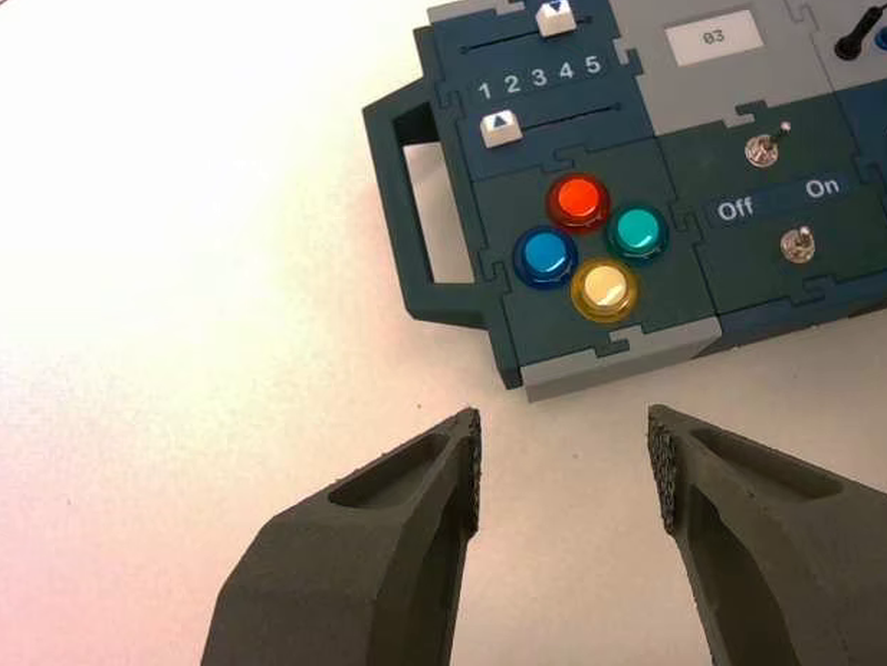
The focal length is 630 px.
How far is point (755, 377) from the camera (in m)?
0.386
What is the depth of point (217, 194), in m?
0.426
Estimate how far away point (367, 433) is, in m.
0.388
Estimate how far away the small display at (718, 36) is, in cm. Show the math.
Physical span ~ 4.9 cm
Opposite edges: (672, 48), (757, 27)
Span in pixels = sqrt((757 - 672)**2 + (48 - 27)**2) = 88 px
Depth = focal length * physical span / span in pixels = 630 * 4.9 / 88 = 35.1 cm
